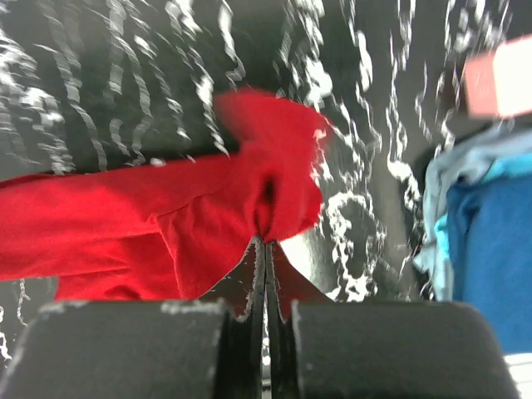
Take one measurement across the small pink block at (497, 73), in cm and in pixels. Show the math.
True size ≈ 6.2 cm
Edges: (497, 48), (497, 115)
Size in the image = 115 − 48 = 67 px
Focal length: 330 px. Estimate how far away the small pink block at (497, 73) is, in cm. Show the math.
Distance = focal length × true size ÷ size in the image = 330 × 6.2 ÷ 67 = 30.5 cm
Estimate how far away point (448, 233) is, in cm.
33.9
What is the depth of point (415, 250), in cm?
40.1
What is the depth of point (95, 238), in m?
0.351
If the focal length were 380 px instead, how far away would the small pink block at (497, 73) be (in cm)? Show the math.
Distance = focal length × true size ÷ size in the image = 380 × 6.2 ÷ 67 = 35.2 cm
